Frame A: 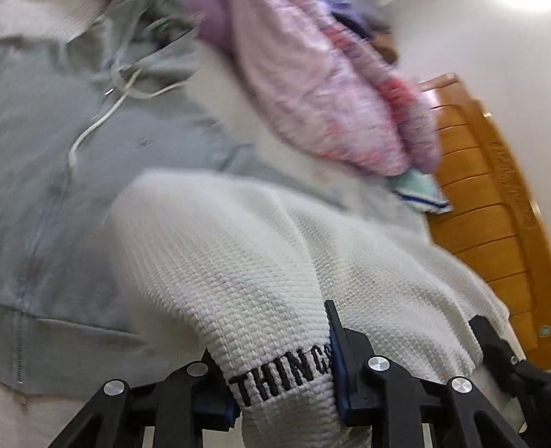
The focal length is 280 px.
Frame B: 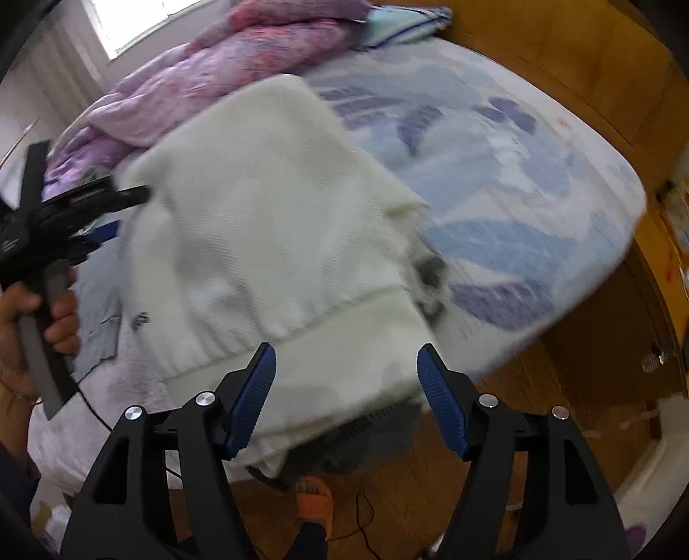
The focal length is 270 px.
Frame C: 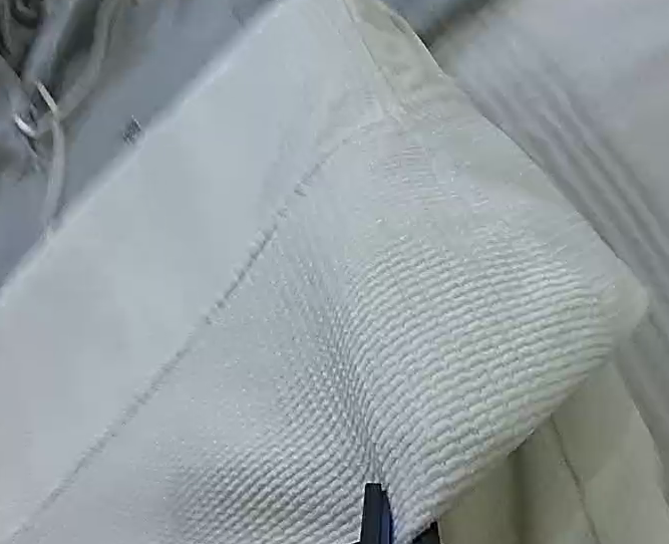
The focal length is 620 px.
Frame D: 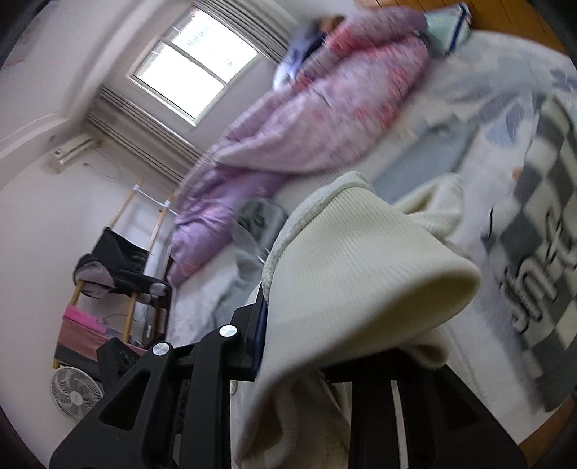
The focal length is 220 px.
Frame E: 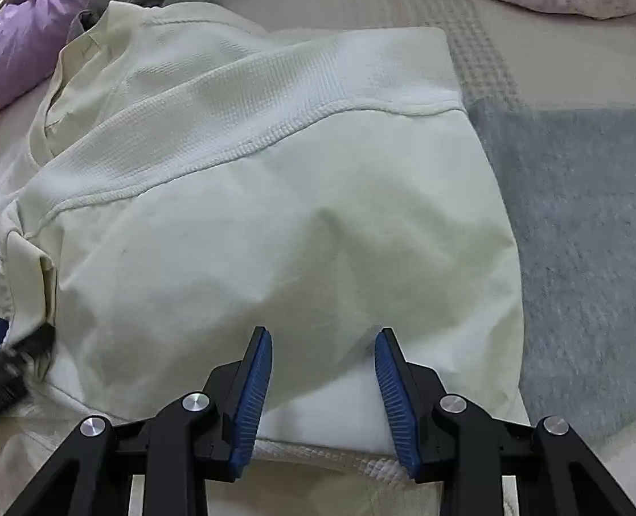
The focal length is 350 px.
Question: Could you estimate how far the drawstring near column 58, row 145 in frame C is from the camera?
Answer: 420 mm.

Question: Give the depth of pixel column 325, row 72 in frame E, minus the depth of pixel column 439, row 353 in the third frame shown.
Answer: 28 mm.

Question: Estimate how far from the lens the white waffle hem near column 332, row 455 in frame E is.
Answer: 111 mm.

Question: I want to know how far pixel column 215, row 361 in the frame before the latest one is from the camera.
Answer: 62 mm.

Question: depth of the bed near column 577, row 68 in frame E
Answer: 167 mm.

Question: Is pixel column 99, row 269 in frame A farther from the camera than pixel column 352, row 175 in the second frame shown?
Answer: Yes.

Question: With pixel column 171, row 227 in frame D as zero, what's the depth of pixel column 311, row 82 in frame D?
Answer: -1760 mm.

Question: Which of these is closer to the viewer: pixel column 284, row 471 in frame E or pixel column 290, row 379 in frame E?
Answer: Pixel column 290, row 379 in frame E.

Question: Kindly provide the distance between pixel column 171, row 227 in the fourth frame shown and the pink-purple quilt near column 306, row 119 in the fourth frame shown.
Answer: 2418 mm.

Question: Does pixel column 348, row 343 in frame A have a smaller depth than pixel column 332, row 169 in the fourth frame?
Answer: Yes.

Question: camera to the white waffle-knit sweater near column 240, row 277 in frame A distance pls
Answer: 91 mm.

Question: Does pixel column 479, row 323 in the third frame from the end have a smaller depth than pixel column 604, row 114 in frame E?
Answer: Yes.

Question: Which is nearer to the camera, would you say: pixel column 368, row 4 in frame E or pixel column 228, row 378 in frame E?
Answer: Pixel column 228, row 378 in frame E.

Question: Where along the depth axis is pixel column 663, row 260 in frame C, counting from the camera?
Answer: 207 mm.

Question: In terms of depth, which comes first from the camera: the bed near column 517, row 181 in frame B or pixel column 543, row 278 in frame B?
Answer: Pixel column 543, row 278 in frame B.

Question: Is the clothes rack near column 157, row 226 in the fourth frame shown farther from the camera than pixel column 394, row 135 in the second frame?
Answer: Yes.

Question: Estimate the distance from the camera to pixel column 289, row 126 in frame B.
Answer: 188 mm.

